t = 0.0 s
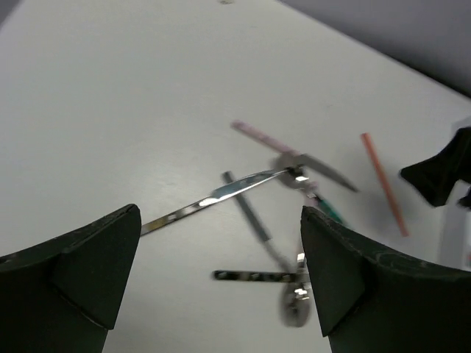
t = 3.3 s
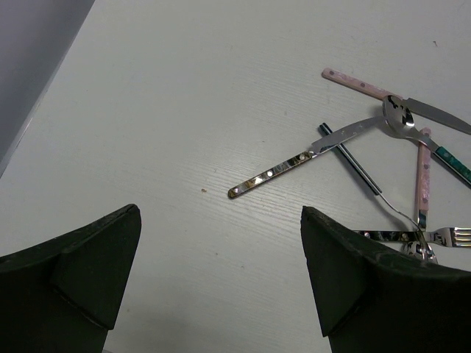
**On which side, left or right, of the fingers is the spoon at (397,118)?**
right

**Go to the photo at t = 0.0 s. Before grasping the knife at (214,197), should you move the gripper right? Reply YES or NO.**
NO

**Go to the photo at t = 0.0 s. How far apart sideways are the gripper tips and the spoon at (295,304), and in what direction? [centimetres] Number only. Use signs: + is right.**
9.5

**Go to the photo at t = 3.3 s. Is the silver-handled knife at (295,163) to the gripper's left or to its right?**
right

